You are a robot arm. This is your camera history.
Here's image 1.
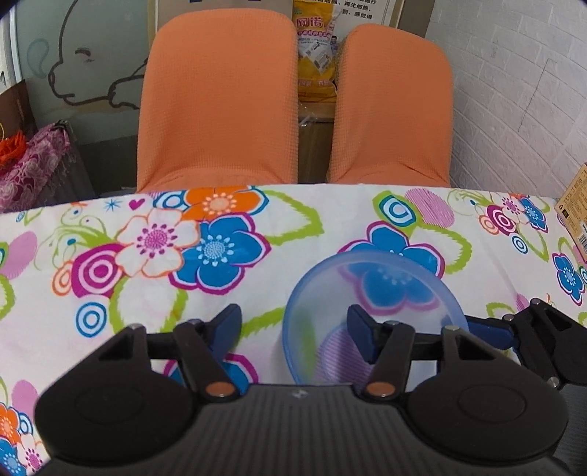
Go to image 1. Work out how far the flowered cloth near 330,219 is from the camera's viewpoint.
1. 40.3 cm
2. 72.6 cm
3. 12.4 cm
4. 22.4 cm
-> 4. 22.4 cm
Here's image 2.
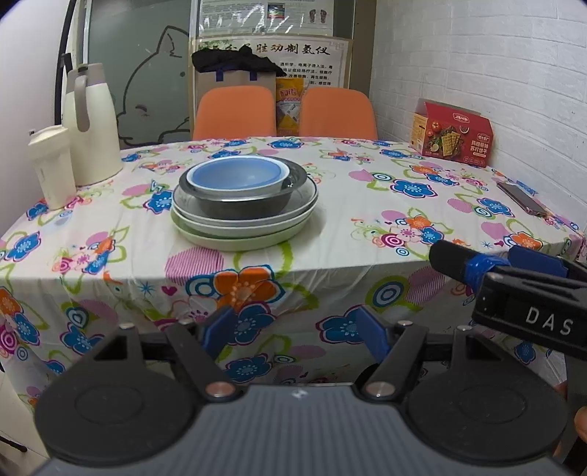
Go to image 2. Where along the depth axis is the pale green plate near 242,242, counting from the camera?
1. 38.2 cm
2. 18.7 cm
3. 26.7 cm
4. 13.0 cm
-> 3. 26.7 cm
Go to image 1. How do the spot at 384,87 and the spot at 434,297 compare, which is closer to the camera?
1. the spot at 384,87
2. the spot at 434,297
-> 2. the spot at 434,297
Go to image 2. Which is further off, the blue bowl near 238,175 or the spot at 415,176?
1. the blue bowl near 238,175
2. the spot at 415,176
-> 2. the spot at 415,176
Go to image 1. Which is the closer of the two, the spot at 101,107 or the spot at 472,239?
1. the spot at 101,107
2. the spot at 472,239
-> 2. the spot at 472,239
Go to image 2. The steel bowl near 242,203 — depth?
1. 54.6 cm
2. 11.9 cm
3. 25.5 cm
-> 3. 25.5 cm
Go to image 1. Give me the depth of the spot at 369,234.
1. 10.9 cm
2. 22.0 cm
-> 2. 22.0 cm
